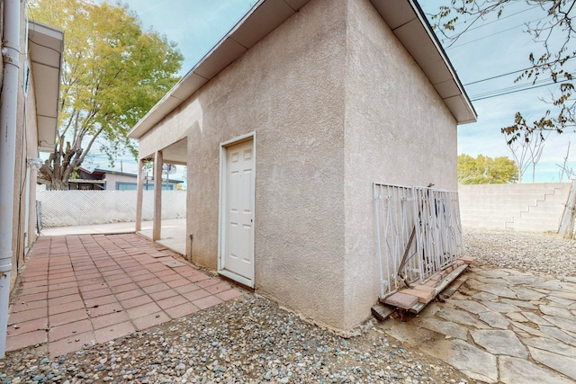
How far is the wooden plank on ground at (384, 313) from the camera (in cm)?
254.1
